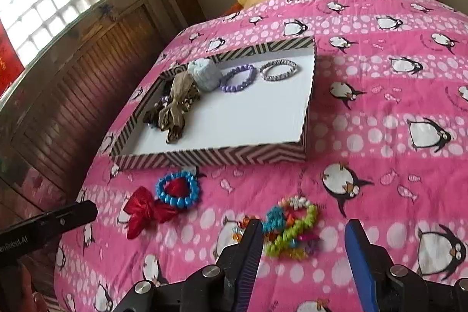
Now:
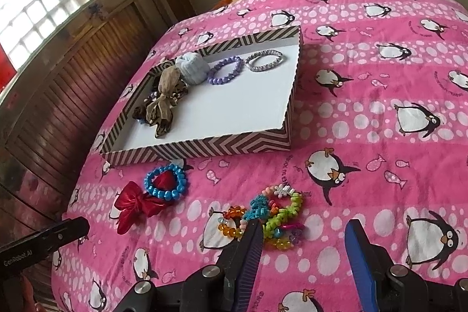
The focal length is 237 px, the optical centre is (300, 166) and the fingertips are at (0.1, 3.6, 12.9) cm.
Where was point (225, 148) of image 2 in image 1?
[240, 157]
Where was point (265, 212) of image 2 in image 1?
[282, 223]
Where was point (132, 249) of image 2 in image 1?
[141, 255]
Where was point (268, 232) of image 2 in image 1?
[284, 242]
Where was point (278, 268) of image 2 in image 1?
[293, 278]
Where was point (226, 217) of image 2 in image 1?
[241, 227]
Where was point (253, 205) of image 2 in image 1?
[270, 216]
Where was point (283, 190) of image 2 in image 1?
[298, 201]
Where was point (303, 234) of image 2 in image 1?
[317, 245]
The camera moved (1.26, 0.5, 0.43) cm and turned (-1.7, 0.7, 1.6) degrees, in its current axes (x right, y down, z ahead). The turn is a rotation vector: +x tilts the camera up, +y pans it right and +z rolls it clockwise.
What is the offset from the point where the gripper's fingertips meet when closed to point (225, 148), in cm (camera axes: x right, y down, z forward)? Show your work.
Same point in image 1: (240, 157)
Lens distortion: too large to triangulate
Estimated depth: about 24.7 cm
Right of the camera: about -8.1 cm
Down from the camera: about -2.0 cm
Offset = (right, down, depth) - fingertips = (-8.1, -2.0, 24.7) - (0.1, 3.6, 12.9) = (-8.2, -5.6, 11.8) cm
Between the fingers? no
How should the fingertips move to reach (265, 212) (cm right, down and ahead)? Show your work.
Same point in image 1: (282, 223)
Lens distortion: small
With the camera's turn undone = (282, 223) rotated by (1.7, -0.7, -1.6) degrees = (281, 216)
Disparity in x = 281 - 265 = 16 px
Pixels from centre = 281 - 300 = -19 px
Depth = (focal length * move right - pixels from centre * move ahead) / disparity = (237 * 1.26 - (-19) * 0.43) / 16 = (298.62 - (-8.17)) / 16 = 306.79 / 16 = 19.2 cm
Right of the camera = (x - centre x) * depth / focal length = (265 - 300) * 19.2 / 237 = -2.8 cm
Down from the camera = (y - centre y) * depth / focal length = (212 - 166) * 19.2 / 237 = 3.7 cm
Offset = (right, down, depth) - fingertips = (-2.8, 3.7, 19.2) - (0.1, 3.6, 12.9) = (-2.9, 0.1, 6.3) cm
Between the fingers? no
